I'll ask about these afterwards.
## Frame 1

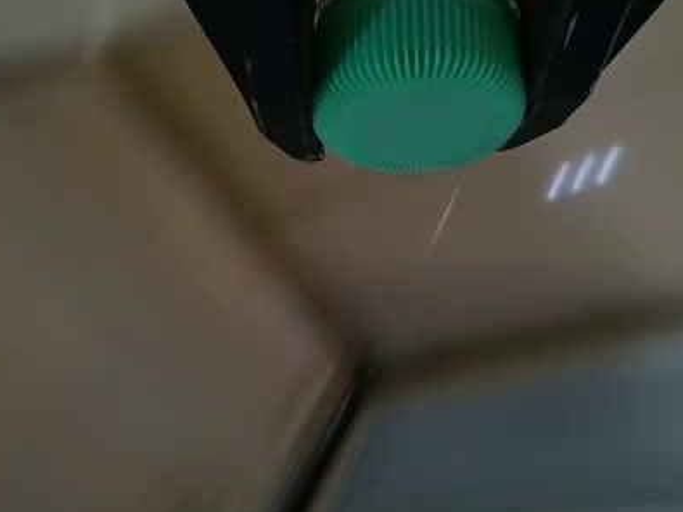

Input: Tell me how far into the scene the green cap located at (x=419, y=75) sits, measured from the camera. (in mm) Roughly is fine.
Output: 80 millimetres
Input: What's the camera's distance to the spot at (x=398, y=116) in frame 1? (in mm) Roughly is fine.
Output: 85 millimetres
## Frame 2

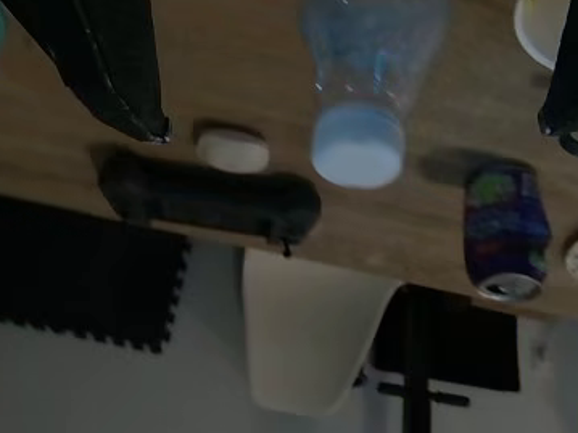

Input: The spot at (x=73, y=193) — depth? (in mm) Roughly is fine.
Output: 665 millimetres
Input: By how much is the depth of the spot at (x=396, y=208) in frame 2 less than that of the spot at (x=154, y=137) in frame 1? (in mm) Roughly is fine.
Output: 286 millimetres
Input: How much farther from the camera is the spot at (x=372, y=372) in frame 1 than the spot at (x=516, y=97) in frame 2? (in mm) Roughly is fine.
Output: 484 millimetres
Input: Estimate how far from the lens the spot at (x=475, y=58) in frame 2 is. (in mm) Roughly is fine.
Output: 407 millimetres
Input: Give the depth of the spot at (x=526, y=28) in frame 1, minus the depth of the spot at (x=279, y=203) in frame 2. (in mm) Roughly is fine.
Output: -484 millimetres
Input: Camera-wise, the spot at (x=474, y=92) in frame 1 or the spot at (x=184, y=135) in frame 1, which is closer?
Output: the spot at (x=474, y=92) in frame 1
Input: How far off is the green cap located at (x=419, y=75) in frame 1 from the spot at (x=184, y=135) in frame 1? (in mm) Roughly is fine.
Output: 815 millimetres
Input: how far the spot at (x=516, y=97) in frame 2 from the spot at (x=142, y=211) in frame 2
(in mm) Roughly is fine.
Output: 354 millimetres
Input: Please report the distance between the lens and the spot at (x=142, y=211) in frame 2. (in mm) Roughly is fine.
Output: 614 millimetres
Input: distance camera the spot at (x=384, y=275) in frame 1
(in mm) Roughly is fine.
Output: 850 millimetres
